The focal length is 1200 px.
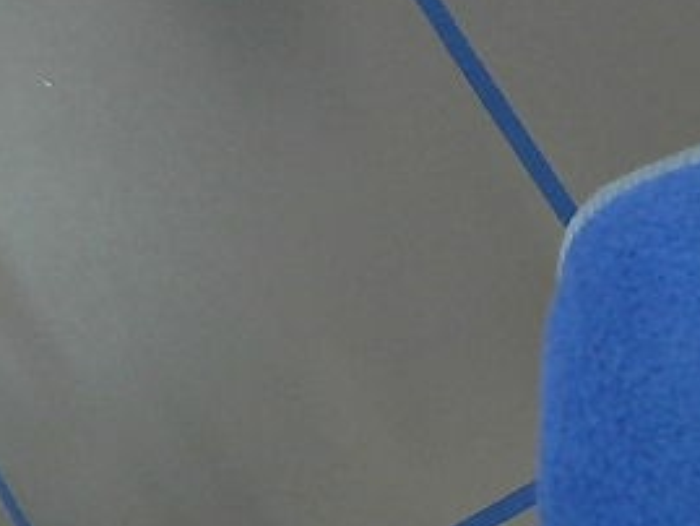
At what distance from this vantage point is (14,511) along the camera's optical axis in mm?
728

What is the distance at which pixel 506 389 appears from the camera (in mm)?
534

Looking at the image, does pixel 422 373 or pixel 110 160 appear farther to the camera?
pixel 110 160

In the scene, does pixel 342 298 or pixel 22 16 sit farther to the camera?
pixel 22 16

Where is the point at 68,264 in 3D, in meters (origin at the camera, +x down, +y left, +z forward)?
(0.001, 0.149, 0.668)

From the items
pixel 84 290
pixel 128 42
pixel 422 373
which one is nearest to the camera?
pixel 422 373

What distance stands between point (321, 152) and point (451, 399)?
130mm

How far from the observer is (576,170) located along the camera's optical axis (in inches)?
19.61

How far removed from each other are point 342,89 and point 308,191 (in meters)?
0.052

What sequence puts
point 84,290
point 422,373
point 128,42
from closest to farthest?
point 422,373
point 128,42
point 84,290

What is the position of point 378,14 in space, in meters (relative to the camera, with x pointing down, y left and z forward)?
(-0.109, -0.013, 0.537)

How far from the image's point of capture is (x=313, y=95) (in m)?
0.563

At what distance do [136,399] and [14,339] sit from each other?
3.55 inches

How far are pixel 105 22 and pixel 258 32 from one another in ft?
0.309

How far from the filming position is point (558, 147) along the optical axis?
19.72 inches

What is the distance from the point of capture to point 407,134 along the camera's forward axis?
540 mm

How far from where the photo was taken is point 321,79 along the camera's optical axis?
0.560m

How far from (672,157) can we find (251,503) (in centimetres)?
29.0

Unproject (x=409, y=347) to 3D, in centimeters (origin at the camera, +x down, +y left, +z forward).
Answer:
(3.9, -2.8, 55.9)

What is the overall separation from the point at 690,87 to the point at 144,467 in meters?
0.364

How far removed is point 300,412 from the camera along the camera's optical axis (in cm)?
60.1

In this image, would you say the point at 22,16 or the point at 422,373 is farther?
the point at 22,16

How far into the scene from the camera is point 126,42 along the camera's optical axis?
2.030 ft
